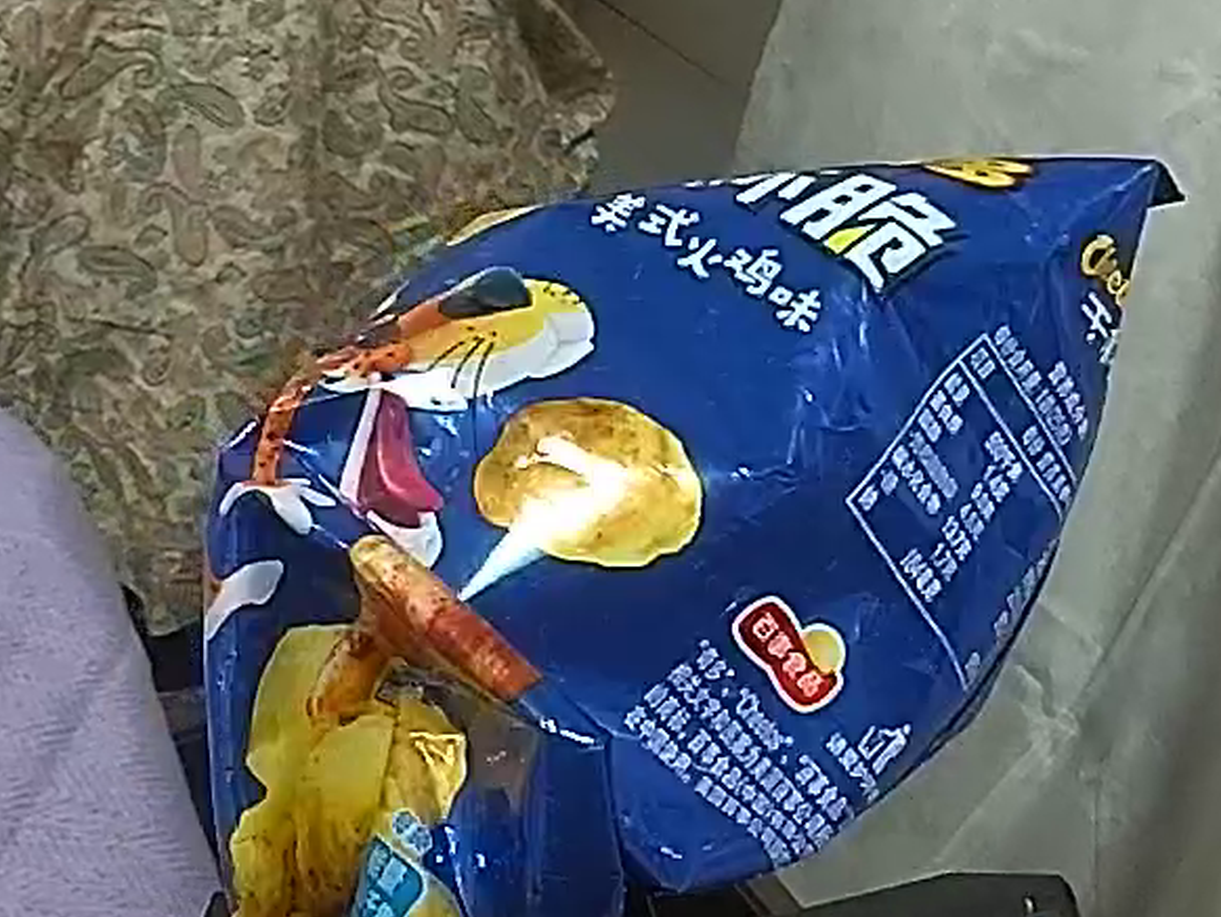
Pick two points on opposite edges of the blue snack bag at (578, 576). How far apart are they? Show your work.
Real span ~ 5.9 cm
Opposite edges: (347, 345), (835, 833)
Apparent span = sqrt((835 - 347)**2 + (833 - 345)**2) = 690 px
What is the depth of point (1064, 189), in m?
0.120
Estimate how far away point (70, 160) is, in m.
0.657
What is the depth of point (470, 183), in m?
0.769
